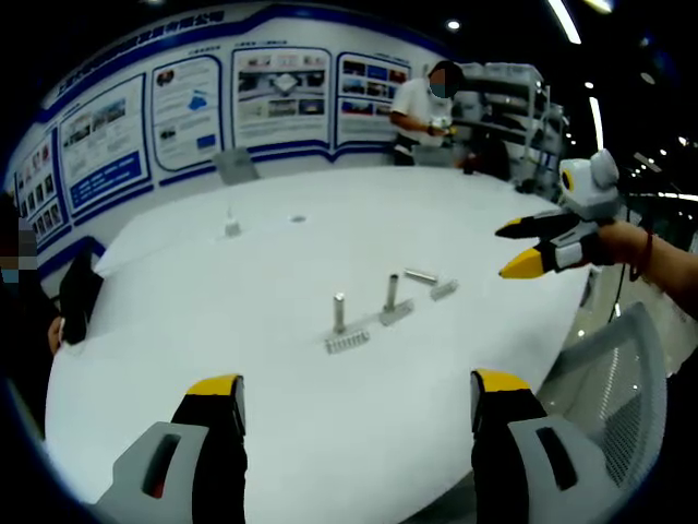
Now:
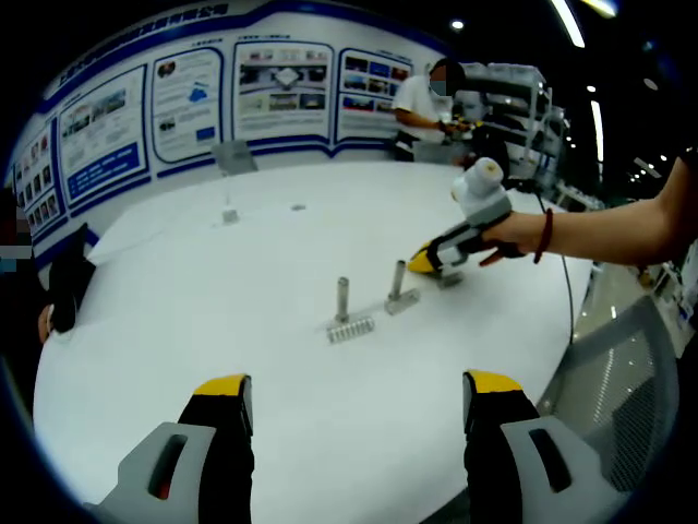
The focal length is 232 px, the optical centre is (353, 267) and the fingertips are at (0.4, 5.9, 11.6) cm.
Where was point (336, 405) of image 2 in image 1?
[333, 411]
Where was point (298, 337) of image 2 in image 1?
[297, 349]
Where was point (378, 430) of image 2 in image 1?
[373, 433]
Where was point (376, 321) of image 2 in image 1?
[371, 332]
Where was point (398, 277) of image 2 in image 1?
[392, 290]
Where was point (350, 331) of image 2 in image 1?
[347, 342]
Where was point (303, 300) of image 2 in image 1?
[303, 313]
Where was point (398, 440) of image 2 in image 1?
[392, 441]
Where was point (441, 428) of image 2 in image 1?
[439, 431]
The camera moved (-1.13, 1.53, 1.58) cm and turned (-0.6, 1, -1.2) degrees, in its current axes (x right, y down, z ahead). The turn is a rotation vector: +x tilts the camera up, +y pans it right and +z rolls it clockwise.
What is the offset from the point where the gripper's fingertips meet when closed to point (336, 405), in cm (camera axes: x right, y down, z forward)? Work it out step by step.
Match in image 1: (333, 411)
Lens distortion: too large to triangulate
Depth by eye: about 18.3 cm
Right of the camera: about -1.6 cm
Down from the camera: about 12.4 cm
Offset = (right, down, depth) - fingertips = (-1.6, 12.4, 18.3) - (0.4, 5.9, 11.6) = (-2.0, 6.5, 6.7) cm
Would closing now pinch that exact spot? no
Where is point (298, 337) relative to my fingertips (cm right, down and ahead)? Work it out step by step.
Match in image 1: (297, 349)
Lens distortion: small
With the camera's turn undone = (297, 349) rotated by (0.6, -1, 1.2) degrees = (291, 345)
Shift in y = 345 - 337 = 8 px, too small to triangulate
Depth by eye: about 24.5 cm
Right of the camera: about -6.2 cm
Down from the camera: about 7.8 cm
Offset = (right, down, depth) - fingertips = (-6.2, 7.8, 24.5) - (0.4, 5.9, 11.6) = (-6.6, 1.9, 12.9) cm
Would closing now pinch that exact spot? no
